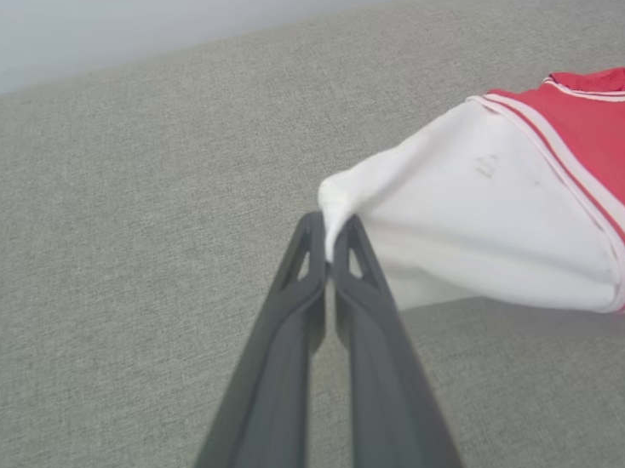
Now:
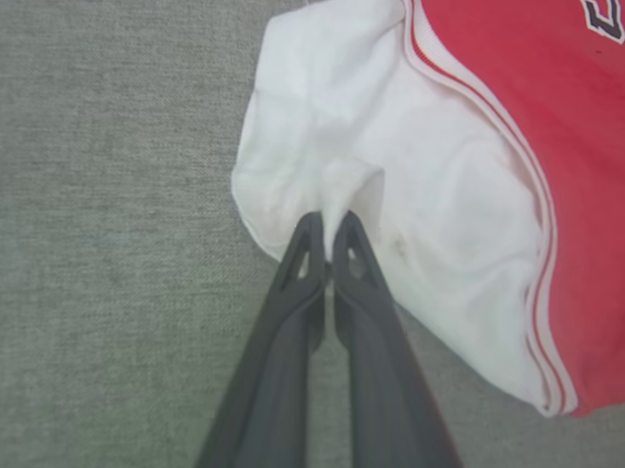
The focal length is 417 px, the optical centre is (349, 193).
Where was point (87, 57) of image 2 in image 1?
[170, 409]
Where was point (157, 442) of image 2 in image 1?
out of view
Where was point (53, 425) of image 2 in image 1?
out of view
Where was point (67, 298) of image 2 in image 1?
out of view
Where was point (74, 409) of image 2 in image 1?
out of view
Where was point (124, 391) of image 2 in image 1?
out of view
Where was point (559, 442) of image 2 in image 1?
out of view
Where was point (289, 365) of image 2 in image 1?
on the gripper
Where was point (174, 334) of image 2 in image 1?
out of view
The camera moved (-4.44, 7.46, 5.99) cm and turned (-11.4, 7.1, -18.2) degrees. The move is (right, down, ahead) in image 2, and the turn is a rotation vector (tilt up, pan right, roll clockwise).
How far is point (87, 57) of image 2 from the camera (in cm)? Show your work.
In image 1: (170, 409)
Lens distortion: small
With the camera's turn undone = (170, 409) rotated by (11.4, -7.1, 18.2) degrees = (73, 252)
Shift in y = 252 - 57 = 195 px
Pixels from centre = 252 - 193 = 59 px
Depth = (focal length * move down - pixels from centre * move ahead) / shift = (417 * 7.46 - 59 * 5.99) / 195 = (3110.82 - 353.41) / 195 = 2757.41 / 195 = 14.1 cm
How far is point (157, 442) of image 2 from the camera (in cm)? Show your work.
In image 1: out of view, so can't triangulate
Depth by eye ~ 11.1 cm
